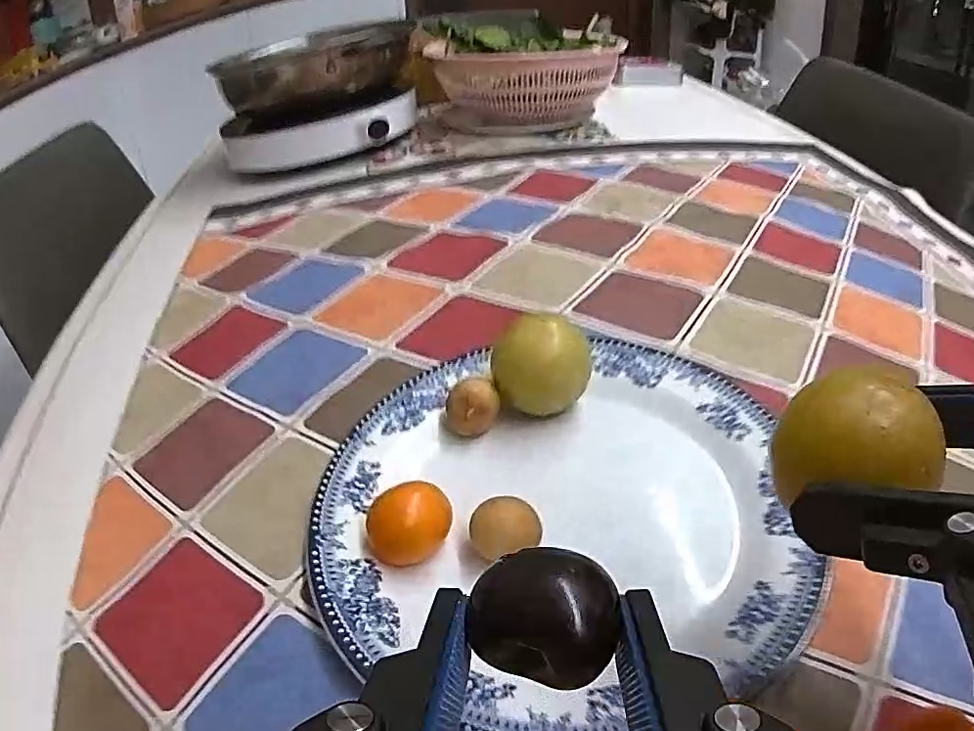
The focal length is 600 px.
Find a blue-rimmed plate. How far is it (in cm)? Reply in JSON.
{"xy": [344, 571], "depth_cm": 22.2}
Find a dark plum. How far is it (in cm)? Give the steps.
Position in the image: (543, 616)
Endpoints: (525, 678), (566, 550)
Size in pixels = √((566 − 525)² + (678 − 550)²) = 134 px
Physical size ≈ 2.6 cm
Distance = focal length × physical size ÷ size in pixels = 600 × 2.6 ÷ 134 = 11.6 cm
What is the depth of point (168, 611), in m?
0.220
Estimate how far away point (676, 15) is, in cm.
172.2
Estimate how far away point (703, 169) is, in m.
0.553
